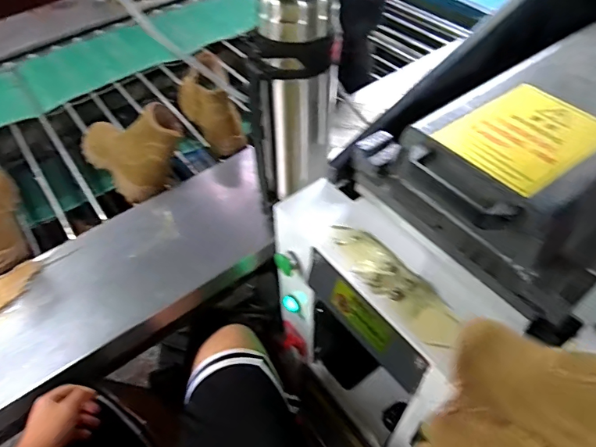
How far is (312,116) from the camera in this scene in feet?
2.19

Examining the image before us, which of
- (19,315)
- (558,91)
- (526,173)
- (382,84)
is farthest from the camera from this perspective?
(382,84)

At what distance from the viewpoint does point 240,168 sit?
938 mm

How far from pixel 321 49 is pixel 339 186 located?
0.648 ft

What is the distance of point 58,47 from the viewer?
135.2 cm

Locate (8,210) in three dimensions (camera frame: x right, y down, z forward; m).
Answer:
(-0.592, -0.026, 0.871)

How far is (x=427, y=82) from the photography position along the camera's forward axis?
68.0 cm

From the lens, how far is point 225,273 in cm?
76.8

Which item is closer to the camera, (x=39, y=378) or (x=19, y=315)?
(x=39, y=378)

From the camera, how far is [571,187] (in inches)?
18.57

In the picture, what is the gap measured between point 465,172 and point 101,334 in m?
0.57

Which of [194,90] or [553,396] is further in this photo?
[194,90]

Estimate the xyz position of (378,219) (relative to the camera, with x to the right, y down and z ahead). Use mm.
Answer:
(114, -6, 639)

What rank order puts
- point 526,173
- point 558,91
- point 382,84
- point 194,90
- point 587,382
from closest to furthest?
point 587,382, point 526,173, point 558,91, point 194,90, point 382,84

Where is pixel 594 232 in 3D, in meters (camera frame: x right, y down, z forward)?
(0.357, 0.011, 0.554)

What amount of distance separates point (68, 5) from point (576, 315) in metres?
1.67

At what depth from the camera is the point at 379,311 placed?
548 mm

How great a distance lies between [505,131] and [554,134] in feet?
0.18

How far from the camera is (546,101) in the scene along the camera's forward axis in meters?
0.56

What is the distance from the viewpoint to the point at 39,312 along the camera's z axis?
70.8cm

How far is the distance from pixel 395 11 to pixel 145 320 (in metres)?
0.91

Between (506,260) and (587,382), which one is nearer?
(587,382)

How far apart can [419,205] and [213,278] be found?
0.37 metres
